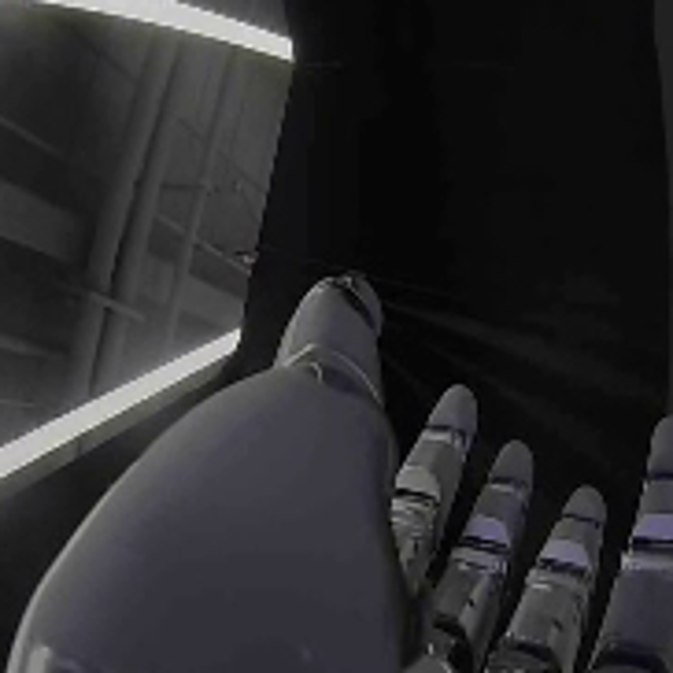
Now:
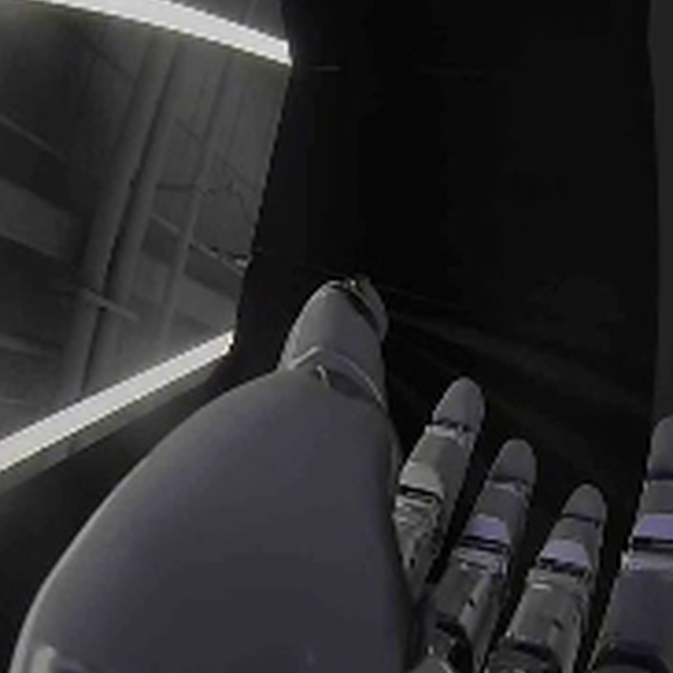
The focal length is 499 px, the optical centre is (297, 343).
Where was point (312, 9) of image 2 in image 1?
[313, 5]
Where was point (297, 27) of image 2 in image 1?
[299, 24]
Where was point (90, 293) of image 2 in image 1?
[96, 295]
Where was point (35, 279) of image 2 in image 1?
[40, 281]
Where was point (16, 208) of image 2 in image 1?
[21, 211]
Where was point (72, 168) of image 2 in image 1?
[76, 169]
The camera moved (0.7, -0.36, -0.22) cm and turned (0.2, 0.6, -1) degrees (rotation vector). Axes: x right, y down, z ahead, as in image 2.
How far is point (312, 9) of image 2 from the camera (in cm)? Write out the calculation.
Match in image 1: (313, 5)
Lens distortion: too large to triangulate
Depth: about 143.5 cm
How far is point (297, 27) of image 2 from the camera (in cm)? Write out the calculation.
Match in image 1: (299, 24)
Lens distortion: too large to triangulate
Depth: about 148.3 cm
